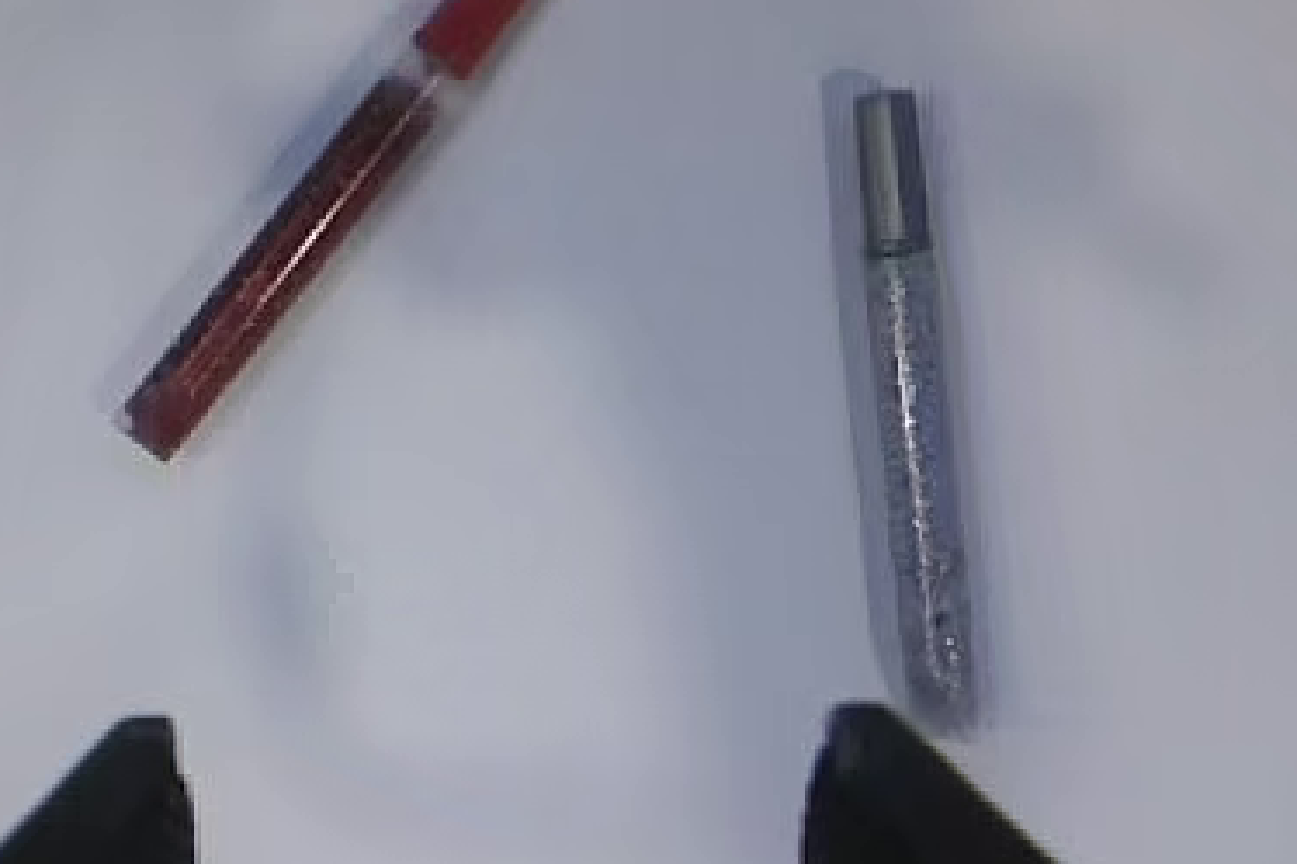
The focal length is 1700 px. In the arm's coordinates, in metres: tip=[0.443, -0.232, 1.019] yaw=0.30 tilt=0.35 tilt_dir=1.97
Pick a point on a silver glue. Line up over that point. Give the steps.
Silver glue: at (906, 404)
Where the gripper would land: (504, 435)
Offset right in the image ≈ 0.081 m
Offset up in the image ≈ 0.006 m
Image right, in the arm's axes = (cos(yaw), sin(yaw)) = (cos(0.30), sin(0.30)) = (0.955, 0.296)
Image up, in the arm's axes = (-sin(yaw), cos(yaw)) = (-0.296, 0.955)
Move = offset right · image right + offset up · image up = 0.081 · (0.955, 0.296) + 0.006 · (-0.296, 0.955) = (0.076, 0.030) m
Target = tip + move = (0.443, -0.232) + (0.076, 0.030) = (0.519, -0.202) m
Length of the move = √(0.076² + 0.030²) = 0.082 m
Already lined up (within 0.02 m)? 0.082 ≥ 0.02, so no
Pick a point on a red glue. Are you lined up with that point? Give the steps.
Red glue: at (331, 189)
Where the gripper would land: (504, 435)
Offset right in the image ≈ -0.034 m
Offset up in the image ≈ 0.050 m
Image right, in the arm's axes = (cos(yaw), sin(yaw)) = (cos(0.30), sin(0.30)) = (0.955, 0.296)
Image up, in the arm's axes = (-sin(yaw), cos(yaw)) = (-0.296, 0.955)
Move = offset right · image right + offset up · image up = -0.034 · (0.955, 0.296) + 0.050 · (-0.296, 0.955) = (-0.047, 0.038) m
Target = tip + move = (0.443, -0.232) + (-0.047, 0.038) = (0.396, -0.194) m
Length of the move = √((-0.047)² + 0.038²) = 0.060 m
Lined up (within 0.02 m)? 0.060 ≥ 0.02, so no
